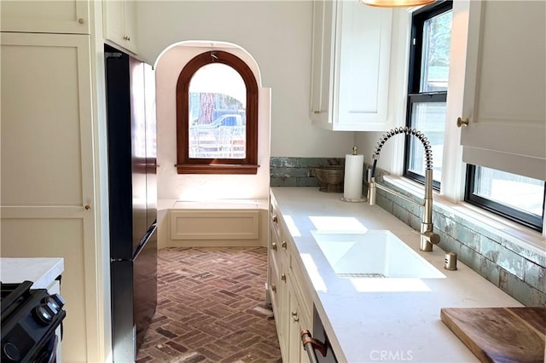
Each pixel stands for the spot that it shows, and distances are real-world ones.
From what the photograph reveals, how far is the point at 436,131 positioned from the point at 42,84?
209 cm

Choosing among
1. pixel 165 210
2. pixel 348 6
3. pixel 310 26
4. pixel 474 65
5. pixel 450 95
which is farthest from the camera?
pixel 165 210

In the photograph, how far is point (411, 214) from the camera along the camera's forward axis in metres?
2.60

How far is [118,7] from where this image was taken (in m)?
2.90

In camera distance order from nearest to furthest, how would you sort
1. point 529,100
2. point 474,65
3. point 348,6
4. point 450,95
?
point 529,100 → point 474,65 → point 450,95 → point 348,6

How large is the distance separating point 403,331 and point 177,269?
3.66 meters

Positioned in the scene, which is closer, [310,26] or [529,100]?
[529,100]

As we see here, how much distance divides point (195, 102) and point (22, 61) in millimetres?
3404

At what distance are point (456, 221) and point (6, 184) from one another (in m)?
2.26

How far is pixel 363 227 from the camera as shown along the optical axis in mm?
2533

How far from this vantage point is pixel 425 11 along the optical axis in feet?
9.05

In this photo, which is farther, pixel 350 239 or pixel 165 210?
pixel 165 210

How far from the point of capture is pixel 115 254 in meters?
2.83

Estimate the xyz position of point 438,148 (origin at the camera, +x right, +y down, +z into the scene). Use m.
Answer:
(0.88, -0.17, 2.61)

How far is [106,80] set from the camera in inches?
104

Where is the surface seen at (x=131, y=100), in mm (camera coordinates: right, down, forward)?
(-772, -446, 2693)

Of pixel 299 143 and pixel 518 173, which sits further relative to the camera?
pixel 299 143

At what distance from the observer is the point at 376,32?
119 inches

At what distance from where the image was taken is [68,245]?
271cm

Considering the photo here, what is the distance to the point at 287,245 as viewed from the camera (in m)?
2.51

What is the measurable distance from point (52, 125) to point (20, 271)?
3.56 ft

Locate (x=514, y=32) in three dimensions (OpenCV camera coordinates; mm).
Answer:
(571, -353, 1167)

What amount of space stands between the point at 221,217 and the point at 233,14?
2468 mm
